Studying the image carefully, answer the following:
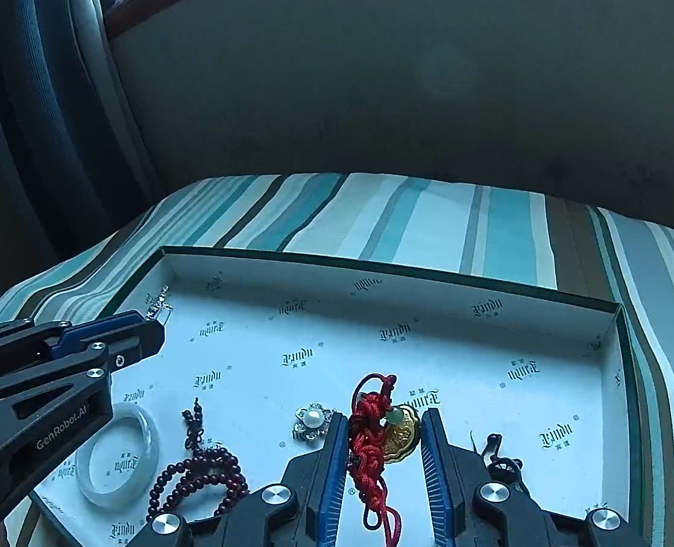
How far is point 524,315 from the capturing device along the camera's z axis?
188 millimetres

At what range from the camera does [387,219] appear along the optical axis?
1.036 feet

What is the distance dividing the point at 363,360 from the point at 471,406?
0.218ft

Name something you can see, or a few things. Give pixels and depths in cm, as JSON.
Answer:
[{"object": "gold coin", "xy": [403, 437], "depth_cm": 11.3}]

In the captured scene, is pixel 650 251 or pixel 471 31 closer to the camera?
pixel 650 251

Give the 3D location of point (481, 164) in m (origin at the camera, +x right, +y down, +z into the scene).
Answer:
(0.238, -0.194, 0.576)

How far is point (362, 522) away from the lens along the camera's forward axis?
13.5 centimetres

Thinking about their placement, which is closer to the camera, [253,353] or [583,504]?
[583,504]

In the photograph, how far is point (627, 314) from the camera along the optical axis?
207mm

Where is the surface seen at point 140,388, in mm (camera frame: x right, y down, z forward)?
(-137, 72, 218)

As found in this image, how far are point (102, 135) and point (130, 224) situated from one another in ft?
1.19

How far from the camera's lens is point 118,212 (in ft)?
2.52

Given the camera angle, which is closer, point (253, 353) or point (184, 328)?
point (253, 353)

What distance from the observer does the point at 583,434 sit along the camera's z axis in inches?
5.54

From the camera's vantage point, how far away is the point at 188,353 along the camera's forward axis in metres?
0.23

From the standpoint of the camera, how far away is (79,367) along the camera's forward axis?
0.11 meters

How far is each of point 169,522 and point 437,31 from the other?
60.9 centimetres

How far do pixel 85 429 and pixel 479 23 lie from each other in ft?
1.99
